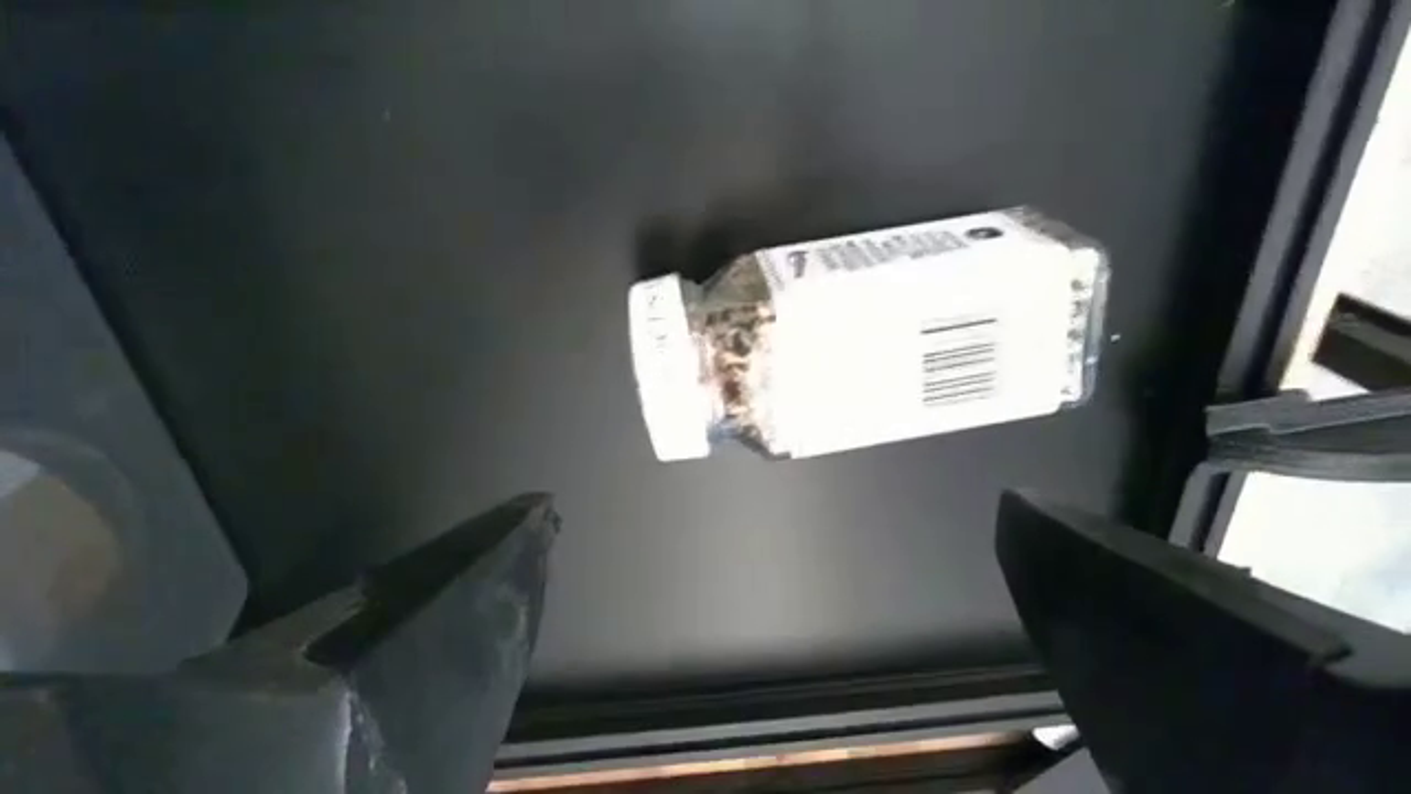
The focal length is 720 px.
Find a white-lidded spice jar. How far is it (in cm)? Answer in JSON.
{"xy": [860, 340], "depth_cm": 16.7}
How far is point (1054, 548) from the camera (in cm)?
9.3
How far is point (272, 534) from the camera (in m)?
0.228
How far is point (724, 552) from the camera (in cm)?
24.8
